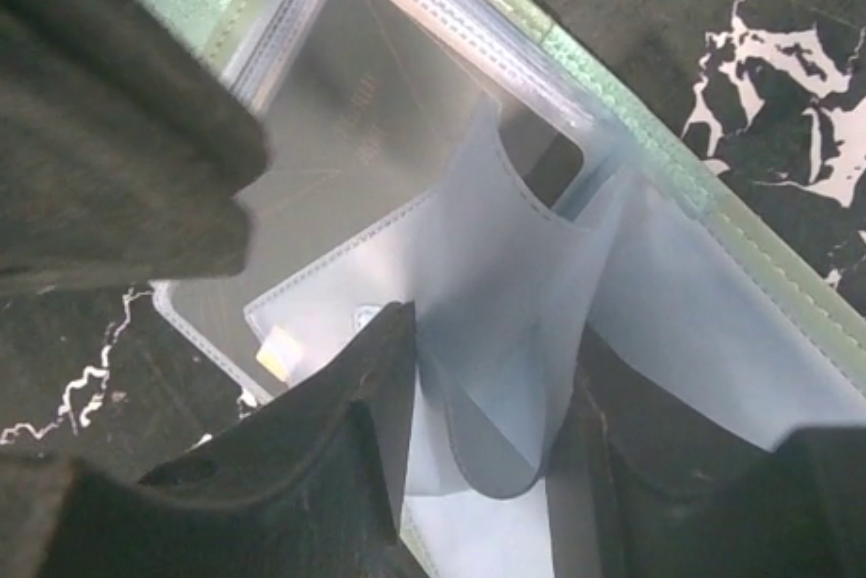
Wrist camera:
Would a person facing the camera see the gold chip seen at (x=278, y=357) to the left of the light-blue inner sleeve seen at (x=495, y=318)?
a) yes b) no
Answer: b
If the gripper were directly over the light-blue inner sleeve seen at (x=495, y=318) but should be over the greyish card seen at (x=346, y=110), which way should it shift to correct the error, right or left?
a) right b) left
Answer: b
